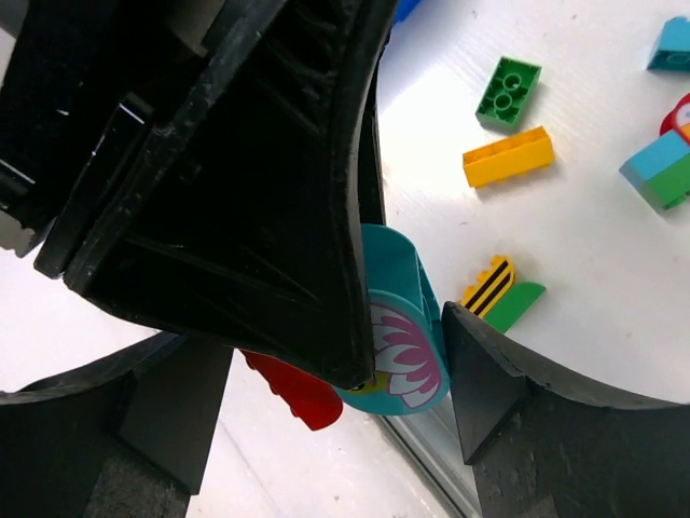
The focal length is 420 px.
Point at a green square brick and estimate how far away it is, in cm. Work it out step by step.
Position in the image: (504, 103)
Opposite edges: (493, 127), (522, 62)
Apparent size = √((522 - 493)² + (127 - 62)²) = 71 px
True size ≈ 5.1 cm
Distance = focal length × true size / apparent size = 420 × 5.1 / 71 = 30.2 cm
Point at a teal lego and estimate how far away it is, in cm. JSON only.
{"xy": [672, 49], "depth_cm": 27.3}
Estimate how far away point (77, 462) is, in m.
0.064
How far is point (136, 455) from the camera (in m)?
0.081
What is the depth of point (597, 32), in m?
0.318
